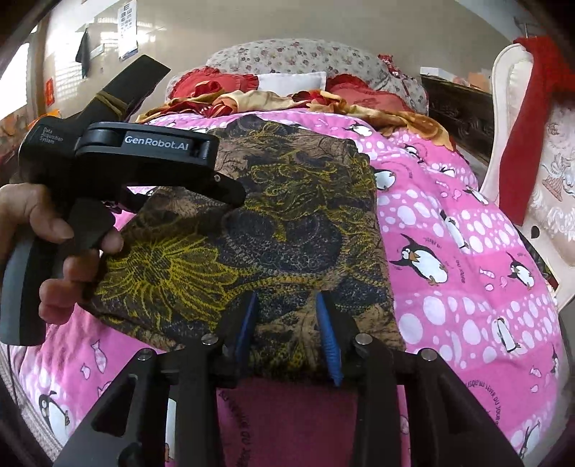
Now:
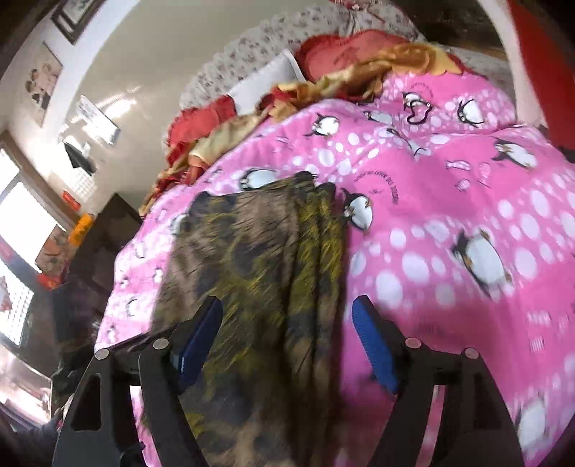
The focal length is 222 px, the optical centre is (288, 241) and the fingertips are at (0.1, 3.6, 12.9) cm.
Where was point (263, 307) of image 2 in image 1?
[333, 187]
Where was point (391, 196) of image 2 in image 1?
[408, 175]
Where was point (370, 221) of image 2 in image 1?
[391, 183]
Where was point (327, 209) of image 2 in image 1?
[367, 165]
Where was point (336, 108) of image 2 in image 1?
[369, 125]
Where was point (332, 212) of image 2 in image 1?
[369, 168]
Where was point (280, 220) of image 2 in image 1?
[337, 155]
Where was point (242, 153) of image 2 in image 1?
[285, 114]
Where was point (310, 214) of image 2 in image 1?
[357, 161]
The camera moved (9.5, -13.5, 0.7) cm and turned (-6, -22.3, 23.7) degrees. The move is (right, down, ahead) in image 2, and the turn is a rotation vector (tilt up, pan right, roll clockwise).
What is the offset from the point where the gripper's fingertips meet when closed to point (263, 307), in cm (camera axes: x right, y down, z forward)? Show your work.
In image 1: (333, 187)
Lens distortion: small
Corrected for the turn = (333, 187) rotated by (6, 22.3, -23.7) degrees = (399, 115)
Parallax in y = 115 - 307 = -192 px
Pixels from centre = 115 - 241 = -126 px
Depth = (focal length * move down - pixels from centre * move ahead) / parallax = (222 * (-13.5) - (-126) * 0.7) / (-192) = (-2997 - (-88.2)) / (-192) = -2908.8 / (-192) = 15.2 cm
Right of the camera: about -1.8 cm
Down from the camera: about 4.7 cm
Offset = (right, down, depth) - fingertips = (-1.8, 4.7, 15.2) - (0.1, 3.6, 12.9) = (-1.9, 1.1, 2.3) cm
Between the fingers? no
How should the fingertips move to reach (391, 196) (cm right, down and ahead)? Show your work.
In image 1: (408, 175)
Lens distortion: too large to triangulate
Estimated depth: about 14.9 cm
Right of the camera: about 7.6 cm
Down from the camera: about -3.3 cm
Offset = (right, down, depth) - fingertips = (7.6, -3.3, 14.9) - (0.1, 3.6, 12.9) = (7.5, -6.9, 2.0) cm
Between the fingers? no
